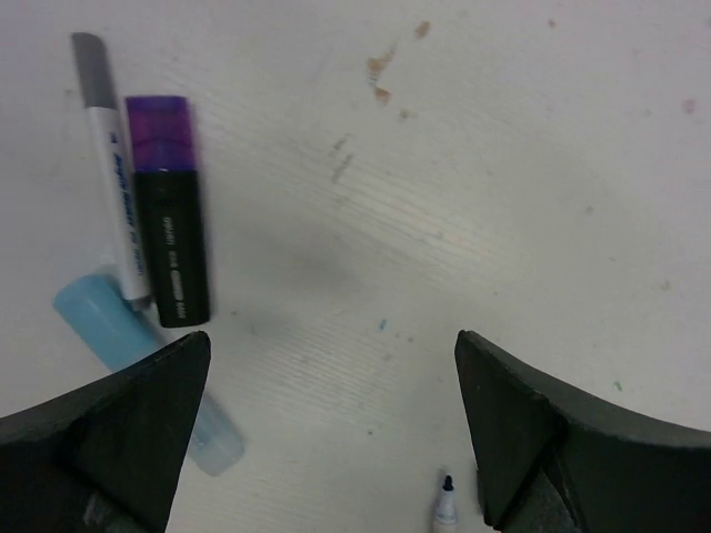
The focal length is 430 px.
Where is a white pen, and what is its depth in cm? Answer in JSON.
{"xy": [90, 50], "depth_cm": 18.4}
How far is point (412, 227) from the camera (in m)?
0.229
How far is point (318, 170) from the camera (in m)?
0.215
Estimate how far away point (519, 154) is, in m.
0.232
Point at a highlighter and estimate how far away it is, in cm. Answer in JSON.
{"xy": [159, 119], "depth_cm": 18.5}
